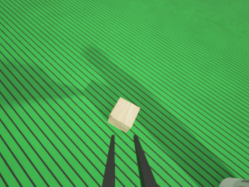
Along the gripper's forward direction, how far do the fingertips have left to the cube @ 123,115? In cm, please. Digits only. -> 2.8
